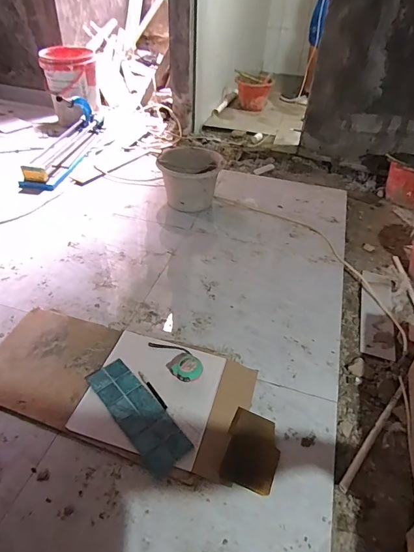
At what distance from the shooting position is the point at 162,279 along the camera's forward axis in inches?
47.96

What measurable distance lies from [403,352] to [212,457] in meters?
0.66

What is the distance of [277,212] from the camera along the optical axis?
1.59m

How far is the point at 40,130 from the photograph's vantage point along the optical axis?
227.4 centimetres

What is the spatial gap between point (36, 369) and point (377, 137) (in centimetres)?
212.7

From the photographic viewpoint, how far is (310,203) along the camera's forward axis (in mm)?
1688

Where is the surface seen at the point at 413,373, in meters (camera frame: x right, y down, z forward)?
(0.546, 0.259, 0.957)

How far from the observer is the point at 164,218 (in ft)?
5.02

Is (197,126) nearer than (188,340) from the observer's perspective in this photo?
No

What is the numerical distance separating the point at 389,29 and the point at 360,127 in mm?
457

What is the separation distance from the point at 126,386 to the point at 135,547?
13.02 inches

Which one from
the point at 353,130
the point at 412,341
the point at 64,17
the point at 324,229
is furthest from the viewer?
the point at 64,17

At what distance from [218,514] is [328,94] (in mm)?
2111

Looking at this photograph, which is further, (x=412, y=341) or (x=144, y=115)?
(x=144, y=115)

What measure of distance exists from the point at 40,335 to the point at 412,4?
224.2cm

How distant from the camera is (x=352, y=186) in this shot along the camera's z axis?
2031 mm

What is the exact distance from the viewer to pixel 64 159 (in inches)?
72.39

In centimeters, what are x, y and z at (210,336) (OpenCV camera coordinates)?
(1.1, 17.7, 104.7)

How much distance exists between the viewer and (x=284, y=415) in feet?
2.82

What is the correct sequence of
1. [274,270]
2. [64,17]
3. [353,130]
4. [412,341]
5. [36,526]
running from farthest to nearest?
[64,17] > [353,130] > [274,270] > [412,341] > [36,526]

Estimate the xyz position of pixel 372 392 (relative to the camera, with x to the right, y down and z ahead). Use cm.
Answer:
(44.4, 31.4, 96.8)

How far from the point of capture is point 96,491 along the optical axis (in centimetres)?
71.2

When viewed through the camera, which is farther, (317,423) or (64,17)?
(64,17)
